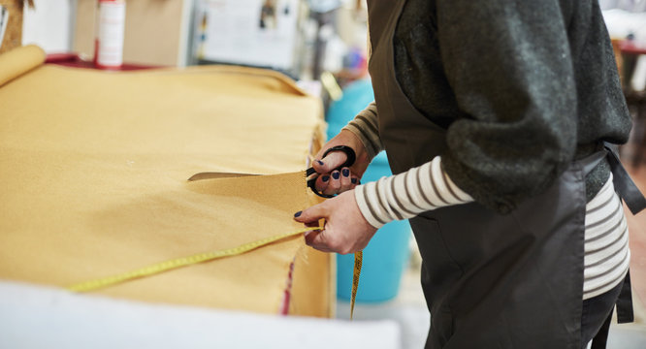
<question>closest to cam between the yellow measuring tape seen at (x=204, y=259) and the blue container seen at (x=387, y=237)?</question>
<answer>the yellow measuring tape</answer>
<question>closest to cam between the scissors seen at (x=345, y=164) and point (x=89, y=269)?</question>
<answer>point (x=89, y=269)</answer>
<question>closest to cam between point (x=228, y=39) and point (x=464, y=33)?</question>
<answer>point (x=464, y=33)</answer>
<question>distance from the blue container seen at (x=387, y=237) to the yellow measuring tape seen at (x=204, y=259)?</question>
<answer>approximately 1.60 metres</answer>
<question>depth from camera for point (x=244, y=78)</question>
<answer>approximately 2.33 metres</answer>
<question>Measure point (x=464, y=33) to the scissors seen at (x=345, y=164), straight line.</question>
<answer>approximately 0.45 metres</answer>
